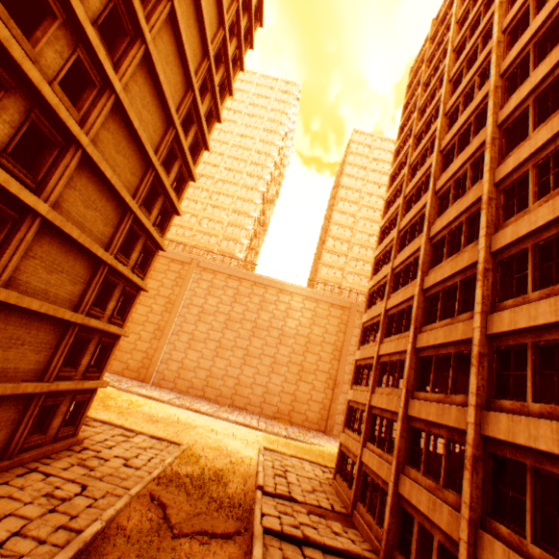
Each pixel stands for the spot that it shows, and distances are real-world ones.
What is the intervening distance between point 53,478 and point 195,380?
29564 mm

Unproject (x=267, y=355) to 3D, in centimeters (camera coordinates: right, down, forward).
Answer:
(-159, 1064, 4359)

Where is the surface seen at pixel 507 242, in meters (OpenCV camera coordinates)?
(7.59, -1.23, 10.06)

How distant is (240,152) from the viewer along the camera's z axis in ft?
212

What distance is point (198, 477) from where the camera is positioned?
57.5 ft

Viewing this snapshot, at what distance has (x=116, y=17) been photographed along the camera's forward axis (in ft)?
39.8

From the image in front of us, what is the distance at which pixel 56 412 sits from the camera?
15438 millimetres

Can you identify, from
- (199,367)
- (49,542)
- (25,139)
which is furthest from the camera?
(199,367)

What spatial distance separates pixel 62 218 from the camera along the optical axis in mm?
11785

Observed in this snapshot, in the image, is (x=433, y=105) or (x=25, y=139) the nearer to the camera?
(x=25, y=139)

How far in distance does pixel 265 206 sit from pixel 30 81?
199 feet

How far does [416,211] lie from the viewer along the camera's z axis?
64.4 feet

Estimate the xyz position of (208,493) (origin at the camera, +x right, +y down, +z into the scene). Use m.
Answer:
(-3.54, 10.64, 15.69)

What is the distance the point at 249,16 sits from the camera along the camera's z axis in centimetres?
2537

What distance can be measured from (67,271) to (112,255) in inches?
102

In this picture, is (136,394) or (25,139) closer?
(25,139)

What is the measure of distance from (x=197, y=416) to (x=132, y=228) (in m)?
20.3

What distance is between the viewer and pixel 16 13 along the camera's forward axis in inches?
414

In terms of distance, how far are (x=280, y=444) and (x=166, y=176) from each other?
25.2 m

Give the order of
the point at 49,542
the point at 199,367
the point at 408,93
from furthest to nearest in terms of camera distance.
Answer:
1. the point at 199,367
2. the point at 408,93
3. the point at 49,542

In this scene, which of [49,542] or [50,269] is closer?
[49,542]

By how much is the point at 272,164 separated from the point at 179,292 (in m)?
34.8

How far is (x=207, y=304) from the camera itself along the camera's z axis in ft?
149
